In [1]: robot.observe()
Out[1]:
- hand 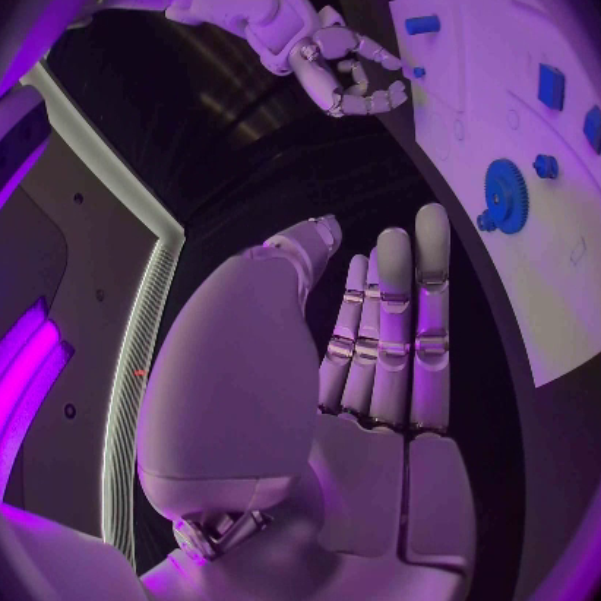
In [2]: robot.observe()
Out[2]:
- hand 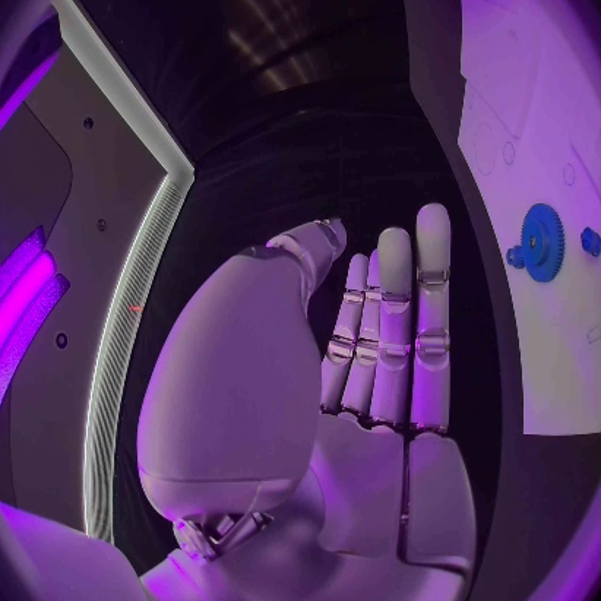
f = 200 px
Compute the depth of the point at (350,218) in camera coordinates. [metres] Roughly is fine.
Around 0.7 meters
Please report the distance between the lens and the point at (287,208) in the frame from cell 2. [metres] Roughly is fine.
Around 0.9 meters
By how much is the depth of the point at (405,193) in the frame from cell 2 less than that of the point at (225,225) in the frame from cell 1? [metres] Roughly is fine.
0.6 meters
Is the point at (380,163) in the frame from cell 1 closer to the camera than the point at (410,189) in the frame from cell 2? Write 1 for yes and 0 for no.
0
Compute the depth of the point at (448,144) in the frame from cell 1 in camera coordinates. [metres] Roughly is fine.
Around 0.2 meters
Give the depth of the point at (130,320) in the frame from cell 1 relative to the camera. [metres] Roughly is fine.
Around 1.2 meters
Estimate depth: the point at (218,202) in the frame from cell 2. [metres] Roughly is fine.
Around 1.2 meters
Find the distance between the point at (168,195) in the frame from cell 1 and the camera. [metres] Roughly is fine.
Around 1.6 meters
